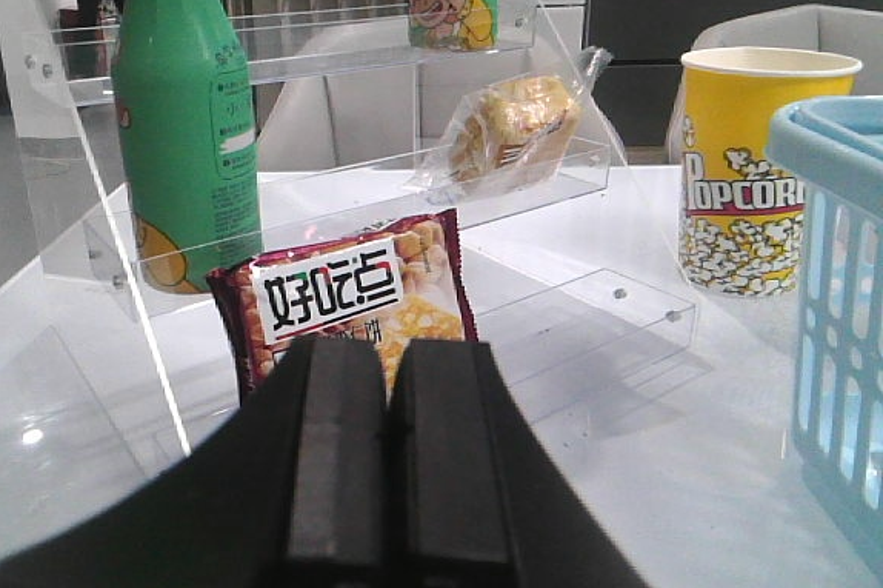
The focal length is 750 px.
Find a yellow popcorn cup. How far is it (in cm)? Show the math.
Location: (751, 171)
Edges: (733, 295), (774, 47)
Span in pixels = √((774 - 733)² + (295 - 47)²) = 251 px
Actual span ≈ 20.1 cm
Distance from the camera = focal length × actual span / span in pixels = 750 × 20.1 / 251 = 60.1 cm
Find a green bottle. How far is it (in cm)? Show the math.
Location: (182, 102)
Edges: (114, 96), (248, 76)
Span in pixels = √((248 - 114)² + (96 - 76)²) = 135 px
Actual span ≈ 6.4 cm
Distance from the camera = focal length × actual span / span in pixels = 750 × 6.4 / 135 = 35.6 cm
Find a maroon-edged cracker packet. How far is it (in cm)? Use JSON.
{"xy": [351, 300], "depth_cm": 37.6}
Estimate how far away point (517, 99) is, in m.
0.486
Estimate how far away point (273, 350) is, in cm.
35.4
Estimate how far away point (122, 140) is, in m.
0.373
